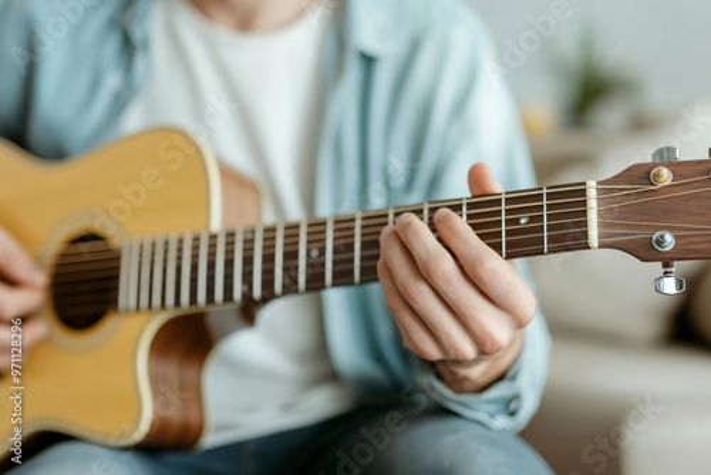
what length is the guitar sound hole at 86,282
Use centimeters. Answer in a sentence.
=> A ruler laid along the guitar sound hole at 86,282 would read about 8.7 centimeters.
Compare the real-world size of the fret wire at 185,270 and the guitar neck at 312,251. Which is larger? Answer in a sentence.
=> When the fret wire at 185,270 is compared to the guitar neck at 312,251, the one with the greater longest dimension is the guitar neck.
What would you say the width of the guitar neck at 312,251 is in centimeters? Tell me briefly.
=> The guitar neck at 312,251 measures 5.8 centimeters across.
